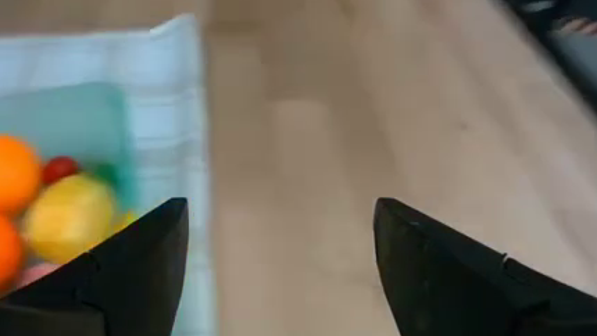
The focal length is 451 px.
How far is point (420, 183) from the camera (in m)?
0.338
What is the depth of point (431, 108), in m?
0.391
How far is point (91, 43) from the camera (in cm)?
43.5
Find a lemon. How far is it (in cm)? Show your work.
Position in the image: (70, 216)
Edges: (26, 242), (112, 191)
Apparent size = sqrt((112 - 26)^2 + (242 - 191)^2) = 100 px
True size: about 5.8 cm
Depth = focal length * true size / apparent size = 451 * 5.8 / 100 = 26.2 cm
